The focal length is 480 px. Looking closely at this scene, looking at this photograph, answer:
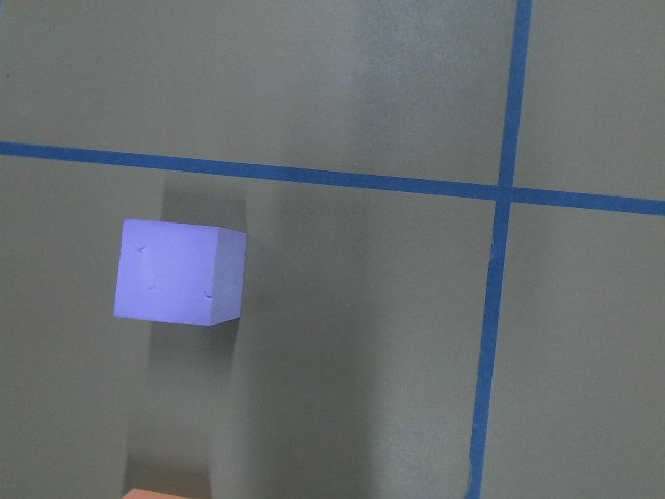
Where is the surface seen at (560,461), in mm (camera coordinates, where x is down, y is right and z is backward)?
(142, 152, -319)

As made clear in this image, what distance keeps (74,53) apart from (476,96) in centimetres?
30.3

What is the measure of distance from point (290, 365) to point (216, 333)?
5.8 centimetres

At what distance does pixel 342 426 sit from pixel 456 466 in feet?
0.268

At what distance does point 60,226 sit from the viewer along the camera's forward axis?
1.190 feet

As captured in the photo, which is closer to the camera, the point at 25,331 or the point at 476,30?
the point at 476,30

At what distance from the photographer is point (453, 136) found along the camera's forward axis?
0.334 metres

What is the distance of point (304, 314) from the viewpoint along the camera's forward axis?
340 mm

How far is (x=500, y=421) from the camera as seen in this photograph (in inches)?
12.75

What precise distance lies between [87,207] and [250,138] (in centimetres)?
13.5

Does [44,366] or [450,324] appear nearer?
[450,324]

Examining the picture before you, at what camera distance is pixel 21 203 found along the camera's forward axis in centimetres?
36.7

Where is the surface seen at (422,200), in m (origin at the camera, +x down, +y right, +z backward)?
(-0.033, 0.062, -0.334)

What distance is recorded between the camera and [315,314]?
33.9 cm

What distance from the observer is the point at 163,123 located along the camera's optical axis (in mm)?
356

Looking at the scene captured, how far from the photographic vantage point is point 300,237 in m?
0.342

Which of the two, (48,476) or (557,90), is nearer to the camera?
(557,90)

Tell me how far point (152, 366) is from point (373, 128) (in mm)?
235

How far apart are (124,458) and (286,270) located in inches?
7.20

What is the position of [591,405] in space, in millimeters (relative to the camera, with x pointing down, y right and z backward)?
(105, 172, -318)

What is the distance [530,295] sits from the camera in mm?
325
